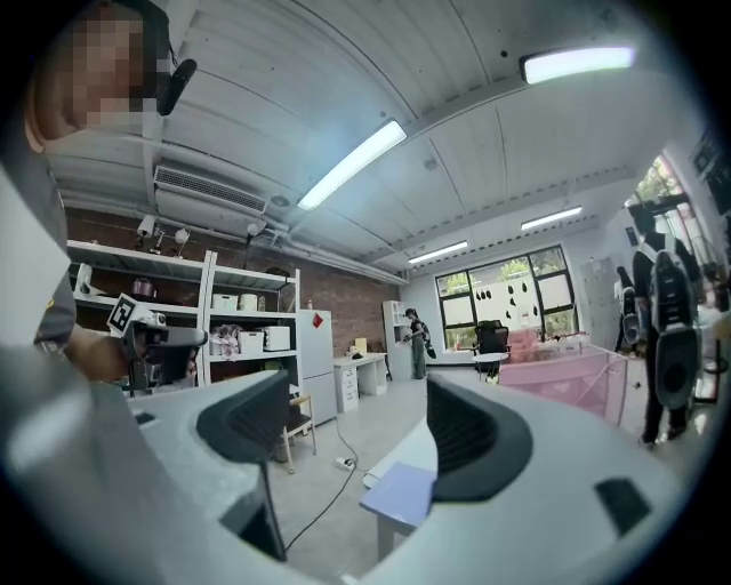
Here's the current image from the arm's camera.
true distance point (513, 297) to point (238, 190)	5.70 m
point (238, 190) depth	1.46 m
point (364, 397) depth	2.90 m
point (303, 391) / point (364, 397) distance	1.55 m
